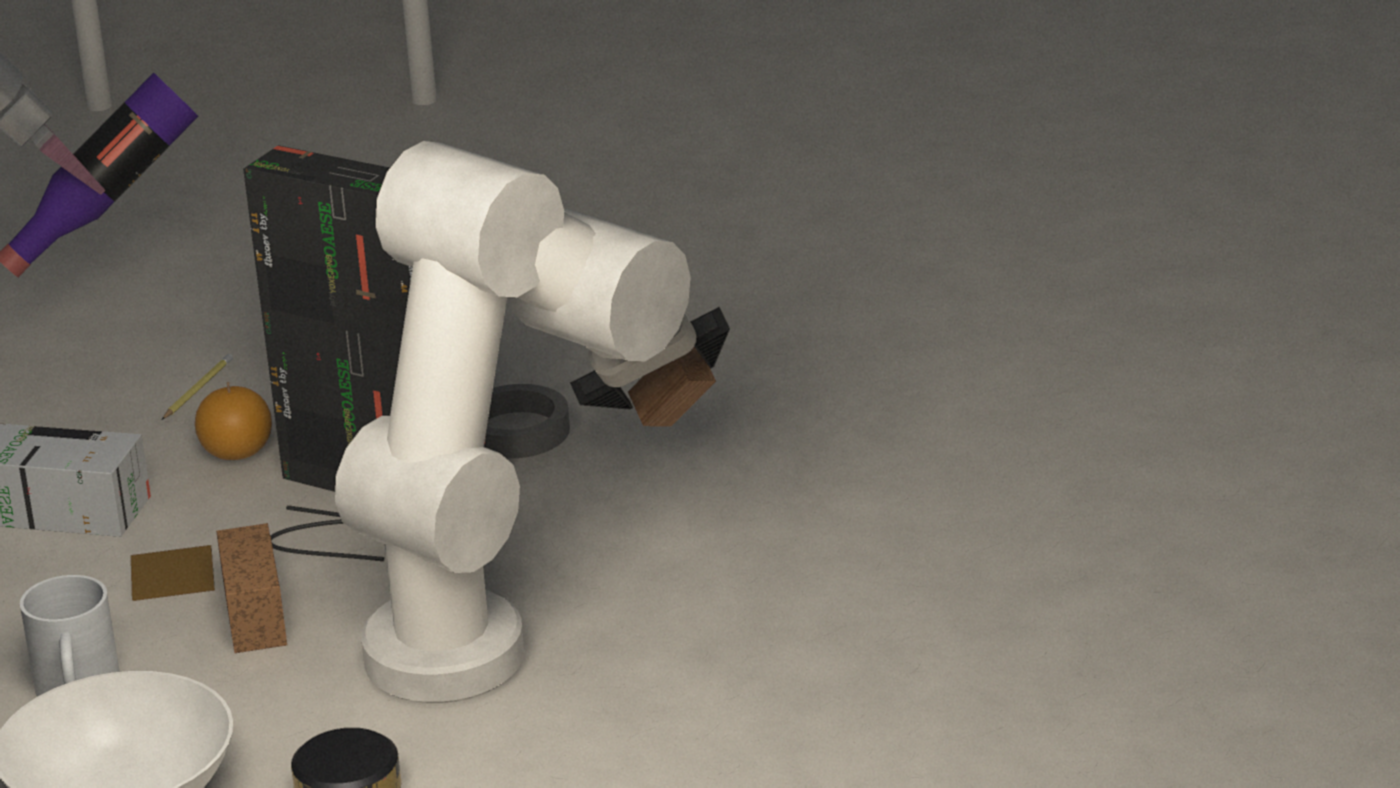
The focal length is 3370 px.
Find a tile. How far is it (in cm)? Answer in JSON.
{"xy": [172, 573], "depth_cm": 297.5}
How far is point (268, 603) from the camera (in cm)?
284.7
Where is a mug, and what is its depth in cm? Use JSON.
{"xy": [68, 631], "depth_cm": 276.8}
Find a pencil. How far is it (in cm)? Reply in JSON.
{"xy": [198, 385], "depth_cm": 327.7}
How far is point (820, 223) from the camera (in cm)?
353.5
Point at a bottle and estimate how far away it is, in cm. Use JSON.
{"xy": [108, 166], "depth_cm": 319.9}
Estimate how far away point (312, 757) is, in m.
2.661
